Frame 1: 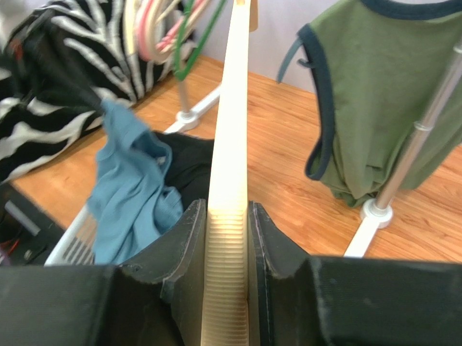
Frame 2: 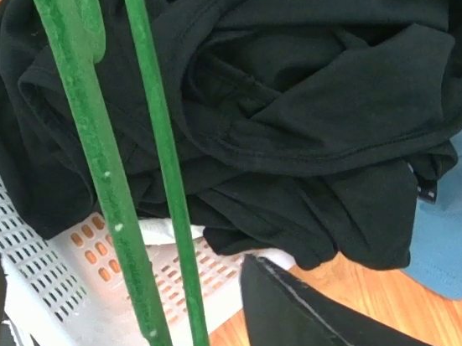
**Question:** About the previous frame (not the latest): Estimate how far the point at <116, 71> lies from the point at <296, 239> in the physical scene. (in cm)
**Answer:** 62.2

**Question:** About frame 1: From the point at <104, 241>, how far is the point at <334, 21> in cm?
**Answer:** 45.5

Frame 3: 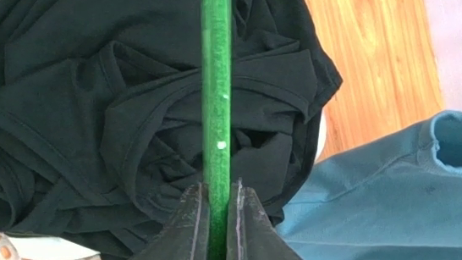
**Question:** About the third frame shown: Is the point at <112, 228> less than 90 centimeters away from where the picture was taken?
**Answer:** Yes

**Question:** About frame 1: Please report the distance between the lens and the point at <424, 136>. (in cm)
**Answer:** 45.0

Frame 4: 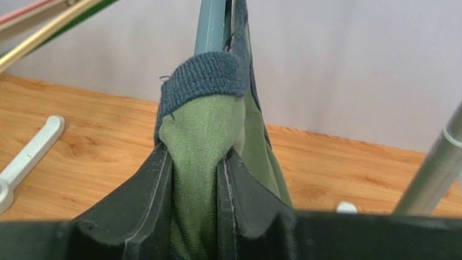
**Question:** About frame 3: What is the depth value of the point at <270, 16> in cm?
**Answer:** 43.2

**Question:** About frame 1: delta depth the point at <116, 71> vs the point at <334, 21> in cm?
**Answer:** 49.1

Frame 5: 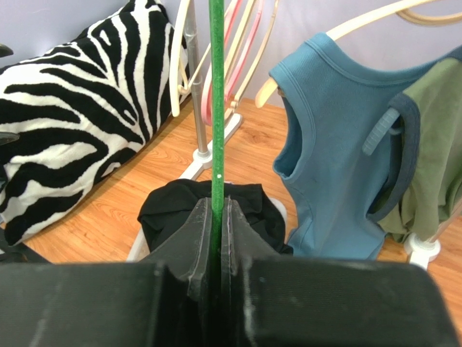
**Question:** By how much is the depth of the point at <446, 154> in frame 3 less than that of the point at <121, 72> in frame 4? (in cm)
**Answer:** 37.2

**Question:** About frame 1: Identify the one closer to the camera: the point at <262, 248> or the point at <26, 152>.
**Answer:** point at <262, 248>

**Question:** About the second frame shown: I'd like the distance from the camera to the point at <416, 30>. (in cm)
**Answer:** 29.5

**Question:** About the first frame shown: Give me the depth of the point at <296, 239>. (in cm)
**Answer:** 63.2

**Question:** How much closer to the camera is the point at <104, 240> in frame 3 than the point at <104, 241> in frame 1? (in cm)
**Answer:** 11.8

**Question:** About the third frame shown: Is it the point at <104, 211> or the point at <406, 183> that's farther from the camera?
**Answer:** point at <406, 183>

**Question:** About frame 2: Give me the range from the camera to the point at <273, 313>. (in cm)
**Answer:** 11.6

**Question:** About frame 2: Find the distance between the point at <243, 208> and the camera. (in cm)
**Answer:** 30.6

